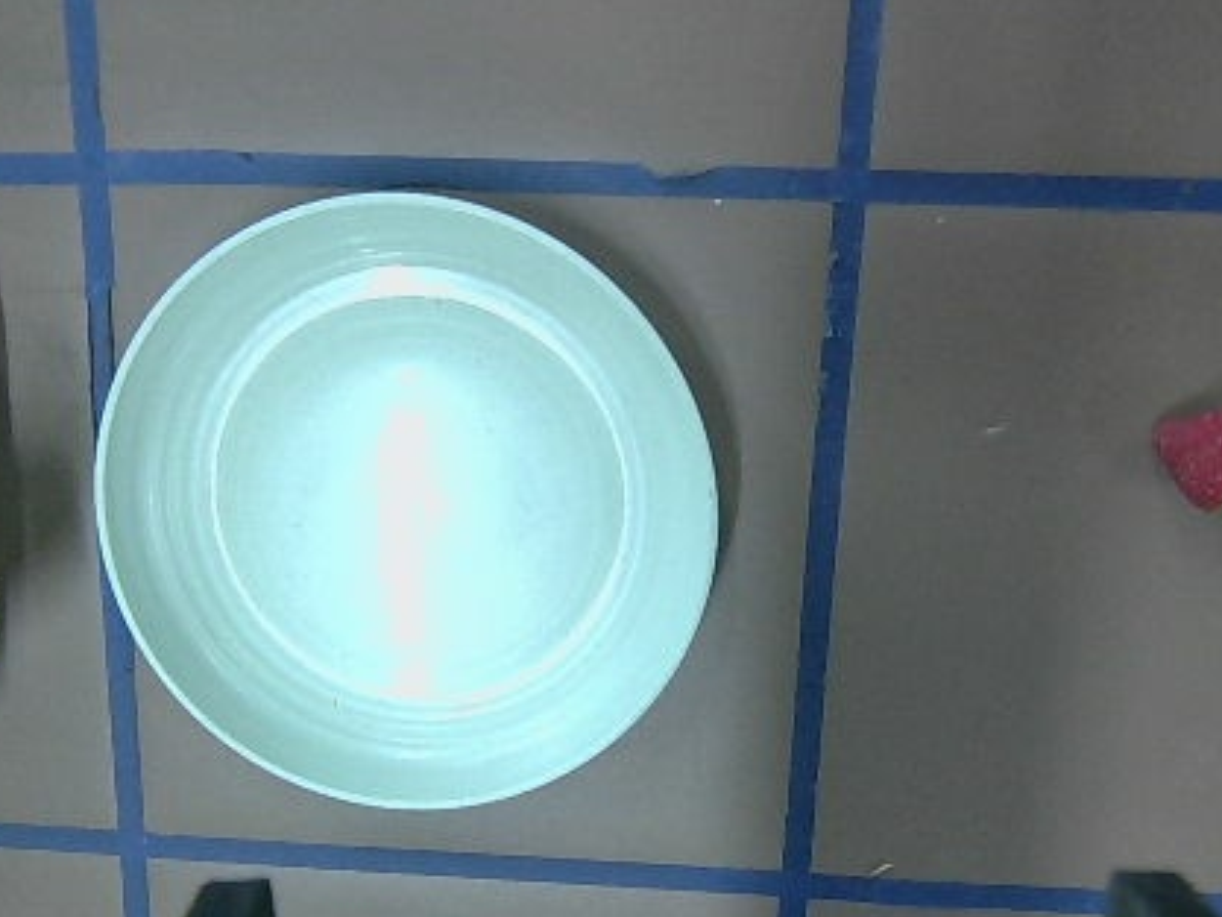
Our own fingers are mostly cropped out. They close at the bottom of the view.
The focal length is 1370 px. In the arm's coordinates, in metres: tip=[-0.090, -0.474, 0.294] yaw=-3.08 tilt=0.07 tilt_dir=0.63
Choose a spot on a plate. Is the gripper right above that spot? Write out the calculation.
Plate: at (405, 470)
Where the gripper would land: (699, 481)
Offset right in the image ≈ -0.095 m
Offset up in the image ≈ 0.002 m
Image right, in the arm's axes = (cos(yaw), sin(yaw)) = (cos(-3.08), sin(-3.08)) = (-0.998, -0.062)
Image up, in the arm's axes = (-sin(yaw), cos(yaw)) = (0.062, -0.998)
Move = offset right * image right + offset up * image up = -0.095 * (-0.998, -0.062) + 0.002 * (0.062, -0.998) = (0.095, 0.004) m
New position = tip + move = (-0.090, -0.474) + (0.095, 0.004) = (0.005, -0.470) m
Distance to move = sqrt(0.095^2 + 0.004^2) = 0.095 m
Lined up (within 0.02 m)? 0.095 >= 0.02, so no
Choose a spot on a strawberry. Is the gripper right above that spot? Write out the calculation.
Strawberry: at (1220, 455)
Where the gripper would land: (699, 481)
Offset right in the image ≈ 0.154 m
Offset up in the image ≈ 0.008 m
Image right, in the arm's axes = (cos(yaw), sin(yaw)) = (cos(-3.08), sin(-3.08)) = (-0.998, -0.062)
Image up, in the arm's axes = (-sin(yaw), cos(yaw)) = (0.062, -0.998)
Move = offset right * image right + offset up * image up = 0.154 * (-0.998, -0.062) + 0.008 * (0.062, -0.998) = (-0.153, -0.018) m
New position = tip + move = (-0.090, -0.474) + (-0.153, -0.018) = (-0.243, -0.492) m
Distance to move = sqrt((-0.153)^2 + (-0.018)^2) = 0.154 m
Lined up (within 0.02 m)? 0.154 >= 0.02, so no
